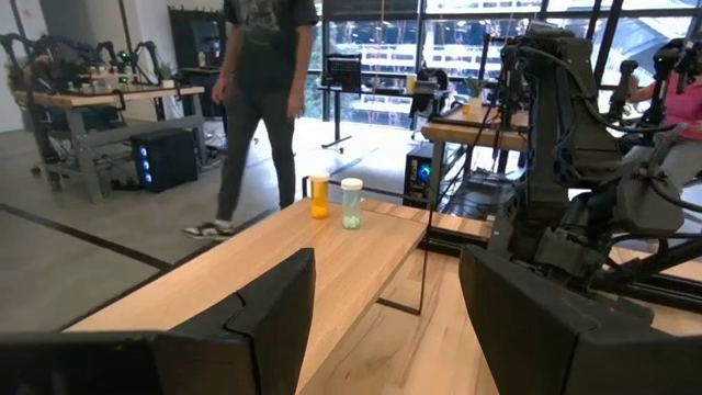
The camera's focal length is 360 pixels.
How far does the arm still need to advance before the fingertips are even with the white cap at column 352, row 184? About 0.317 m, forward only.
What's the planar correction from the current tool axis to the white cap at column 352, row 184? Move 0.014 m left and 0.074 m down.
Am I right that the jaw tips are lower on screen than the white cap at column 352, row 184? Yes.
